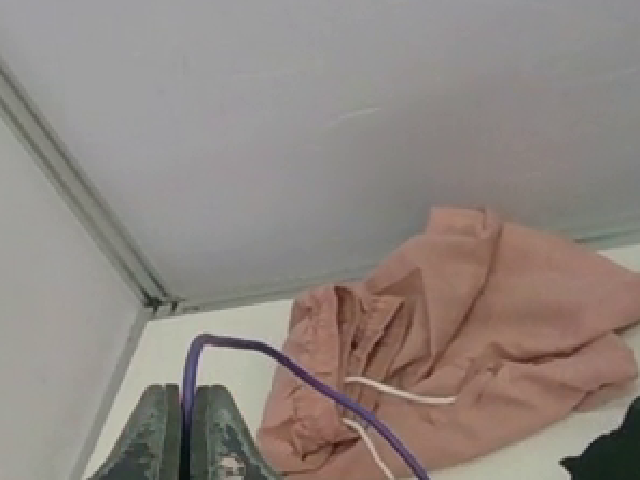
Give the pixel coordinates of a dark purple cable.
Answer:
(285, 371)

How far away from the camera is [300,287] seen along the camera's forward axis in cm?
112.3

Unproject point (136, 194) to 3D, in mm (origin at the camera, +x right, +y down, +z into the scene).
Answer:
(-223, -54, 1106)

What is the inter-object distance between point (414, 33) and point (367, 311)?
10.41 inches

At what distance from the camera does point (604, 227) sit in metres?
1.014

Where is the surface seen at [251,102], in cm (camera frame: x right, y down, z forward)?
(-7.6, -14.4, 98.5)

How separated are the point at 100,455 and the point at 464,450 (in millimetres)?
427

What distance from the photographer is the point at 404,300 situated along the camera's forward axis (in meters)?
0.902

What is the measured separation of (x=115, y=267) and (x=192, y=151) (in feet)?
0.702

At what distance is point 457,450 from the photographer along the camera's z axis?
808 millimetres

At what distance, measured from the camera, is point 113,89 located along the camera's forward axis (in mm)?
1004

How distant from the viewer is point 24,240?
3.351ft

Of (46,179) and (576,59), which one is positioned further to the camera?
(46,179)

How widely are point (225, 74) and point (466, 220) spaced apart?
289 millimetres

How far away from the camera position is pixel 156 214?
1120mm

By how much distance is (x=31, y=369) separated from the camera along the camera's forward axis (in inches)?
39.04

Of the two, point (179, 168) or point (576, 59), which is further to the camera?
point (179, 168)

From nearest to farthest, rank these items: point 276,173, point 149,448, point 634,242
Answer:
point 149,448
point 634,242
point 276,173
